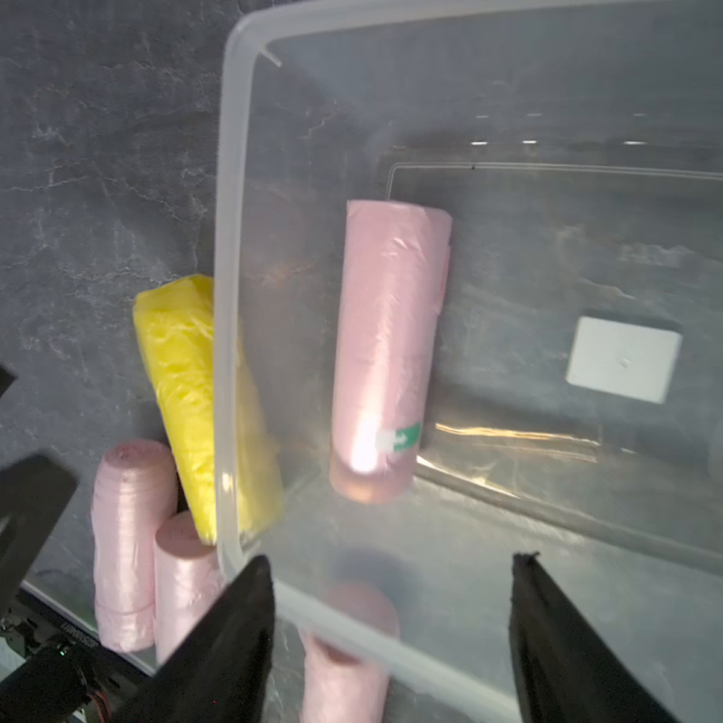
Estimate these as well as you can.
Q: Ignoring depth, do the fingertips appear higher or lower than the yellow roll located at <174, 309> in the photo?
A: lower
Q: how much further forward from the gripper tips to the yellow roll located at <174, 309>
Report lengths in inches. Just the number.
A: 5.2
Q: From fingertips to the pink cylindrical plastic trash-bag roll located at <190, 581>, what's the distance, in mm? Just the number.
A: 219
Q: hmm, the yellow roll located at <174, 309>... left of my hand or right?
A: left
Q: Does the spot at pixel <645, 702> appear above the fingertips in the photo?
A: no
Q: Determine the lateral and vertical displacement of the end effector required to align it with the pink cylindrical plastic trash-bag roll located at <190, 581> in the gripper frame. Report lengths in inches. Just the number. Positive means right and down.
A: (-4.9, 5.8)
